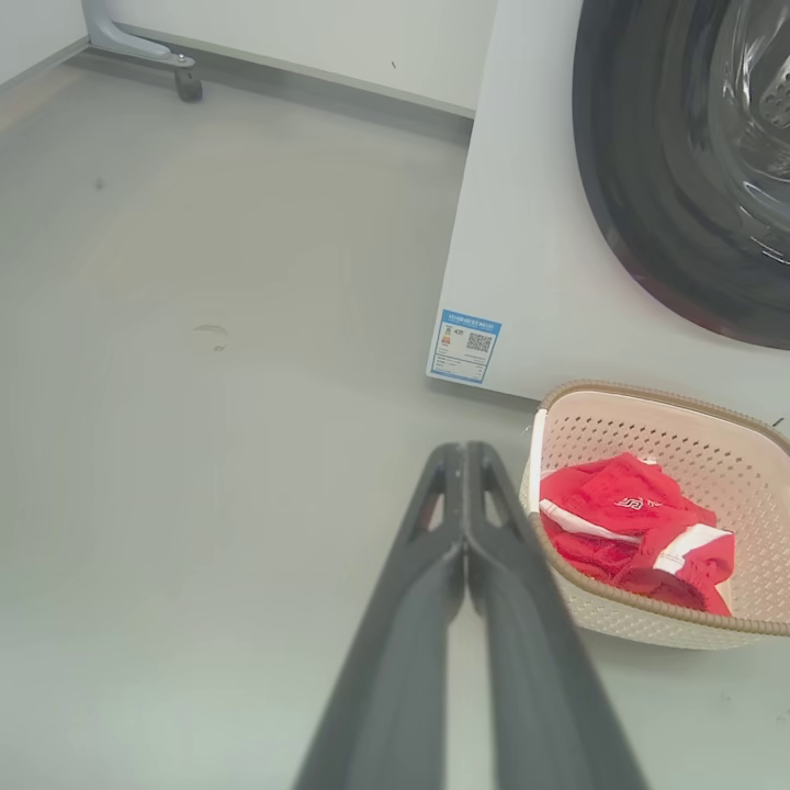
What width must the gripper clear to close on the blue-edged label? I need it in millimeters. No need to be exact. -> Around 65 mm across.
